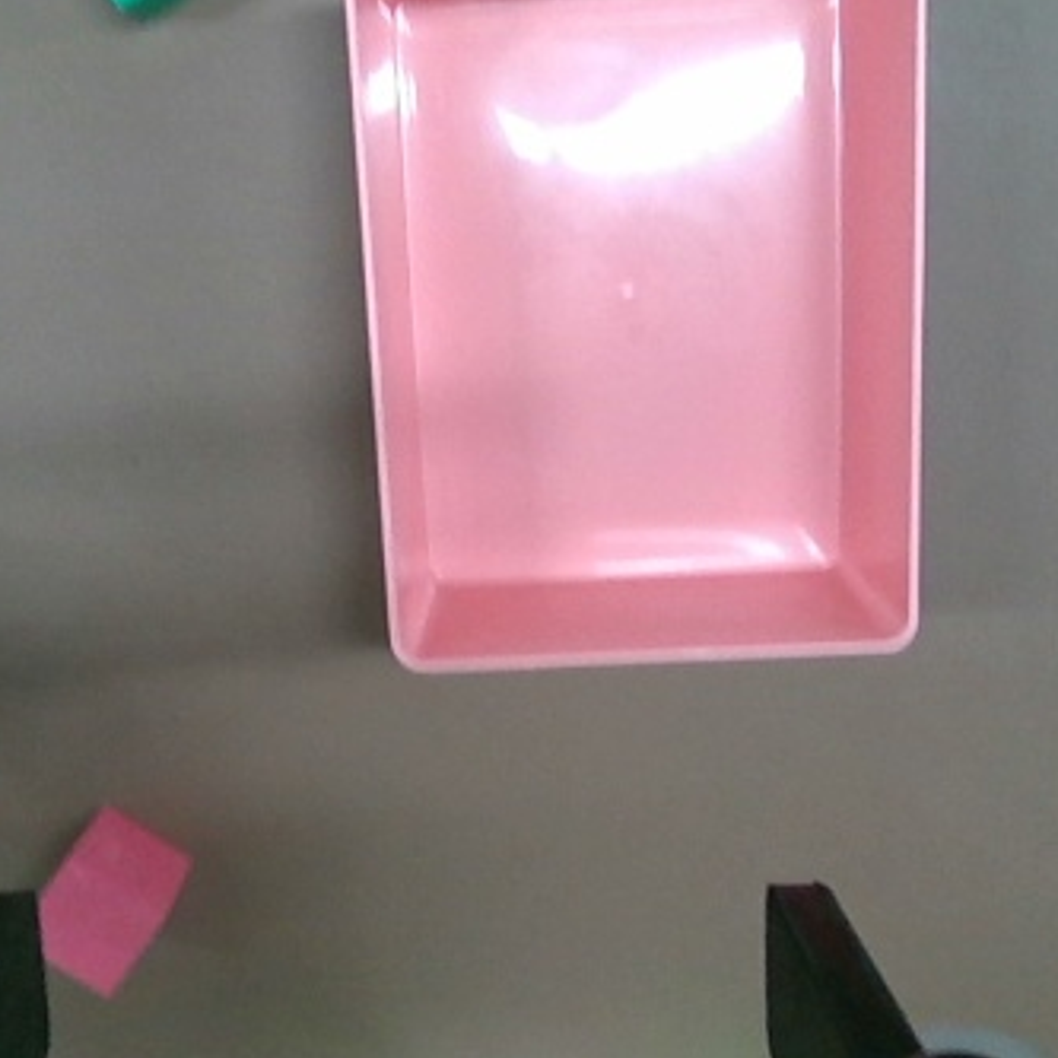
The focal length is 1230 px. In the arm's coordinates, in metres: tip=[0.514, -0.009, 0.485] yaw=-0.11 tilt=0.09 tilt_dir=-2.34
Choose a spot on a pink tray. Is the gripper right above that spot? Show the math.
Pink tray: pixel (386, 325)
Spot straight below the gripper: (509, 394)
Error right in the image ≈ -0.055 m
Error up in the image ≈ 0.042 m
Image right, in the arm's axes = (cos(yaw), sin(yaw)) = (cos(-0.11), sin(-0.11)) = (0.994, -0.110)
Image up, in the arm's axes = (-sin(yaw), cos(yaw)) = (0.110, 0.994)
Move = error right × image right + error up × image up = -0.055 × (0.994, -0.110) + 0.042 × (0.110, 0.994) = (-0.050, 0.048) m
New position = tip + move = (0.514, -0.009) + (-0.050, 0.048) = (0.464, 0.039) m
Length of the move = √((-0.050)² + 0.048²) = 0.069 m
Lined up (within 0.02 m)? 0.069 ≥ 0.02, so no
